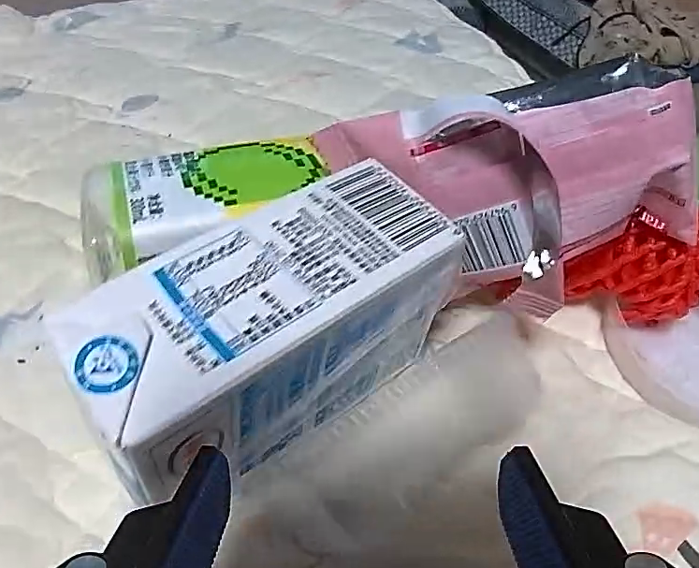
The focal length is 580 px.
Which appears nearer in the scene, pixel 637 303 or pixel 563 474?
pixel 563 474

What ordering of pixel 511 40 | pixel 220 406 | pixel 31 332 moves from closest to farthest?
pixel 220 406 → pixel 31 332 → pixel 511 40

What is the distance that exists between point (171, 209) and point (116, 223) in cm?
1.9

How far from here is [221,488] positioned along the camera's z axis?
0.109 meters

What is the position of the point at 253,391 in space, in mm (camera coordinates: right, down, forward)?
(-21, 24, 125)

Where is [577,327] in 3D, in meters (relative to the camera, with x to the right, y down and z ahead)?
(0.093, 0.017, 0.223)

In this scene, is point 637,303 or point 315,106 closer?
point 637,303

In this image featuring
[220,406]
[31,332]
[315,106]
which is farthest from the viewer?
[315,106]

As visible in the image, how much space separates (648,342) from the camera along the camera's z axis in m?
0.219

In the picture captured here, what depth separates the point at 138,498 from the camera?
131 mm

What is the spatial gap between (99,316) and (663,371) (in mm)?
206

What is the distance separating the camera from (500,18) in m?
1.202

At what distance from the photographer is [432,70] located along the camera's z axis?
0.389 meters

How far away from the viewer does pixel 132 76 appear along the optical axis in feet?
1.131

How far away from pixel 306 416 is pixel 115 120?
0.756ft

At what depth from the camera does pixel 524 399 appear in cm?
19.6

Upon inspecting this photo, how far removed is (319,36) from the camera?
416 mm

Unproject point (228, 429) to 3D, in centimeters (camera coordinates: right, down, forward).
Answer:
(-2.8, 3.3, 12.8)

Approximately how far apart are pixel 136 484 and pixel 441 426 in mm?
103

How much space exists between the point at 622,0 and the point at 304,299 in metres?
1.166

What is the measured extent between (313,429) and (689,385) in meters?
0.154

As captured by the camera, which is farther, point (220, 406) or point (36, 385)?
point (36, 385)

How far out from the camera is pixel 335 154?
180mm
